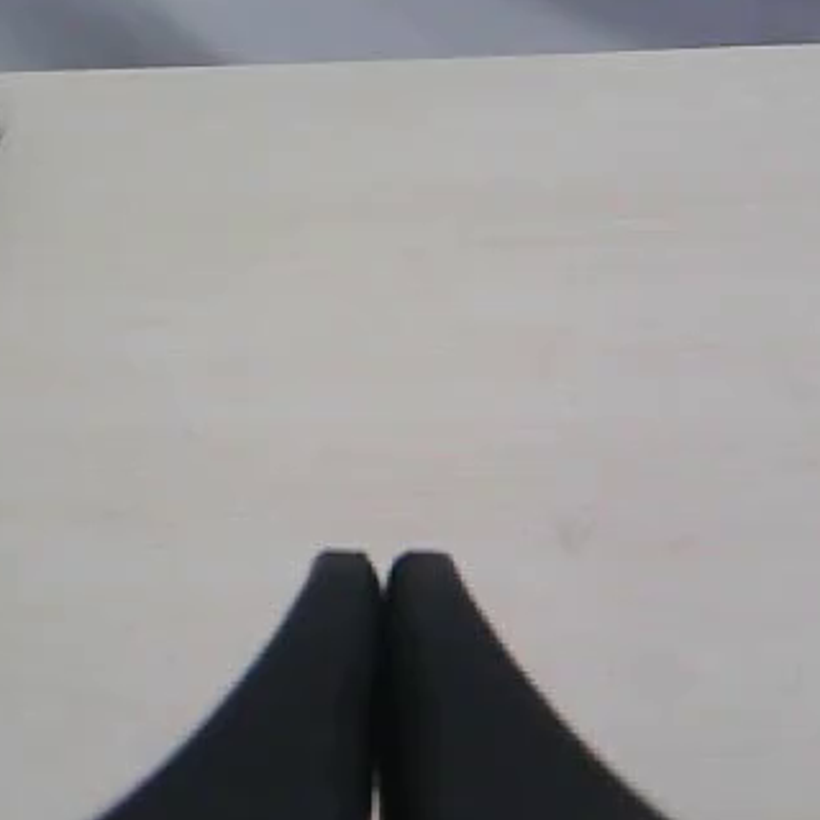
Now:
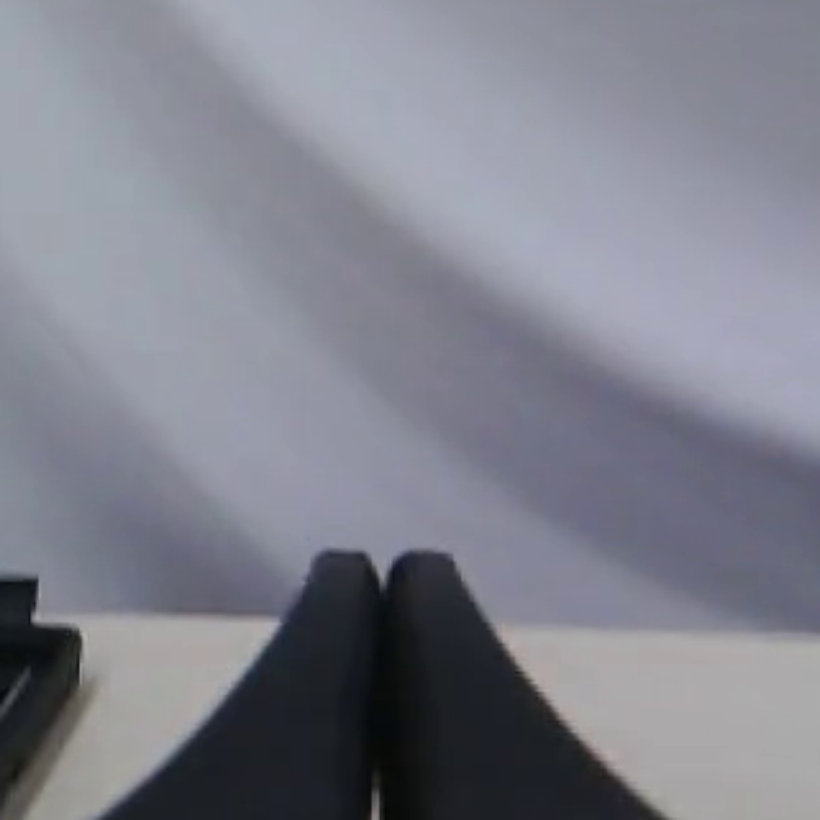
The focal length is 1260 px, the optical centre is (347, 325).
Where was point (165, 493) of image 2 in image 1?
out of view
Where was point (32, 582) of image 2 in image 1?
out of view
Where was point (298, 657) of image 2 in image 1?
on the gripper
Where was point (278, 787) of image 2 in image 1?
on the gripper
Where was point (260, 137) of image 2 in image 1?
out of view
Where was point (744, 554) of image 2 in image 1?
out of view
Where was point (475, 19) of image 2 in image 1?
out of view
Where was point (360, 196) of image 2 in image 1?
out of view
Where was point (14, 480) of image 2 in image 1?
out of view
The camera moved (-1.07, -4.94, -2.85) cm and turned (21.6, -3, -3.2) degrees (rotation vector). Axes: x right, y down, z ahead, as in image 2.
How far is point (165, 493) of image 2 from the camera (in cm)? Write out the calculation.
Same point in image 1: out of view, so can't triangulate
Estimated depth ≈ 93.6 cm
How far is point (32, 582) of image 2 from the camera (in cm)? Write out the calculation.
Same point in image 1: out of view, so can't triangulate
Estimated depth ≈ 66.7 cm
